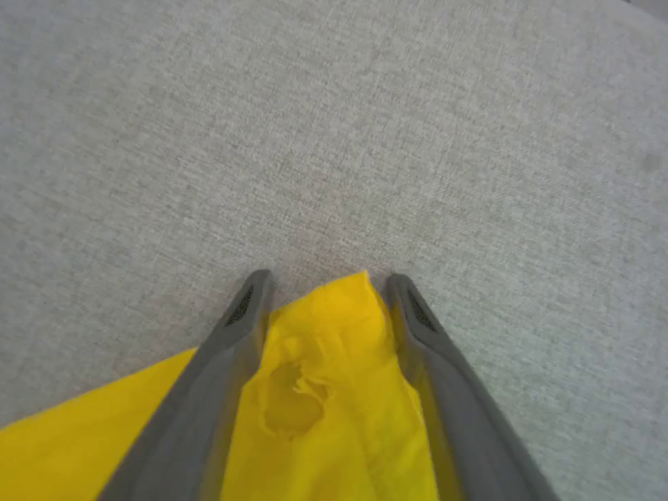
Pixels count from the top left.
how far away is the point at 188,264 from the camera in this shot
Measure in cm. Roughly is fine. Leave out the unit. 10
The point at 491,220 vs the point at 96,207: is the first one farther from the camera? yes
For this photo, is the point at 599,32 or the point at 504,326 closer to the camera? point at 504,326
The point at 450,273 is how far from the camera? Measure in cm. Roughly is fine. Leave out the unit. 11
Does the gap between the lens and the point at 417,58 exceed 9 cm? yes
